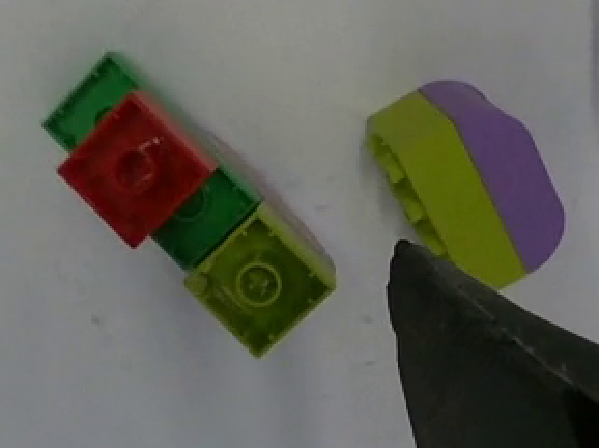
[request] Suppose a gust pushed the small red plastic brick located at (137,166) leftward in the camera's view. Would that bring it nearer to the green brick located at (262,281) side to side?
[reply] no
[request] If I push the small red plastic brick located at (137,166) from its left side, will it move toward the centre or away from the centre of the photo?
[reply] toward the centre
